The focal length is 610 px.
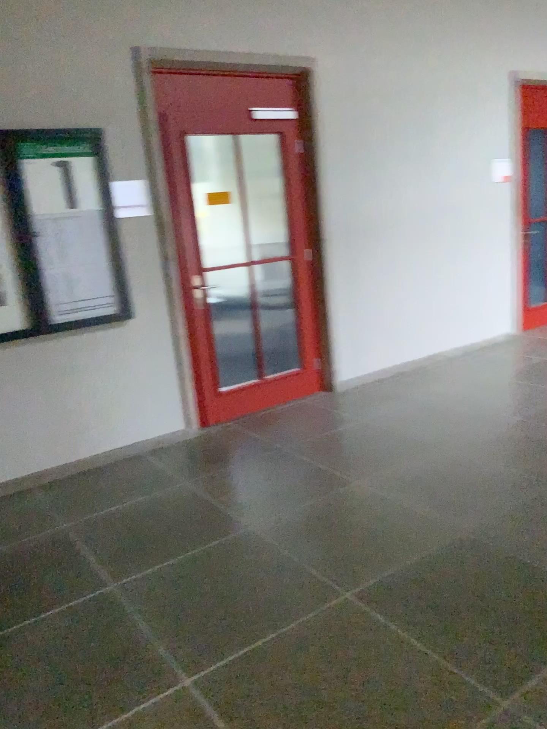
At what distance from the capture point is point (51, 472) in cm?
366

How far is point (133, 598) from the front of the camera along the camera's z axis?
2.39m

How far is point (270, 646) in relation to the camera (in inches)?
81.0

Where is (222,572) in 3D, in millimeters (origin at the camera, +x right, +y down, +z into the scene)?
(-207, 894, 2510)

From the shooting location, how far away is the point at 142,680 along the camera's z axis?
1958 mm

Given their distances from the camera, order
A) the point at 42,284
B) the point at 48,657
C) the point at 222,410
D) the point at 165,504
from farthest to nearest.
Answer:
the point at 222,410 > the point at 42,284 > the point at 165,504 > the point at 48,657

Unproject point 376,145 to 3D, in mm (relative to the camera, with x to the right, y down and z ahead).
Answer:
(831, -1691, 4852)

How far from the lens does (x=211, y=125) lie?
410 centimetres

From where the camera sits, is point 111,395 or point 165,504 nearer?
point 165,504

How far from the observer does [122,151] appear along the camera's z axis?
12.1 ft

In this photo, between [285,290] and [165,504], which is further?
[285,290]

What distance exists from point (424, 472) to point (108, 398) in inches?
78.4

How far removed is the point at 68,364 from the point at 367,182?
8.98 feet

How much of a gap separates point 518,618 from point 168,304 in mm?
2813

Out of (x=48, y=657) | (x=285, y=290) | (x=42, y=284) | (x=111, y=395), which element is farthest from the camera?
(x=285, y=290)

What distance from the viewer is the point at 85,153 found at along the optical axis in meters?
3.56

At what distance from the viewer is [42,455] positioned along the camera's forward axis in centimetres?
366

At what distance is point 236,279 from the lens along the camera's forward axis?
4516mm

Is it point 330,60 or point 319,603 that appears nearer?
point 319,603

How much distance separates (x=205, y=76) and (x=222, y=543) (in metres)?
3.00

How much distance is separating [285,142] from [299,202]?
44 cm

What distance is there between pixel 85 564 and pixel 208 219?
96.9 inches

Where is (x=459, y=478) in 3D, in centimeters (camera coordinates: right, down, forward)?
(96, 63, 313)
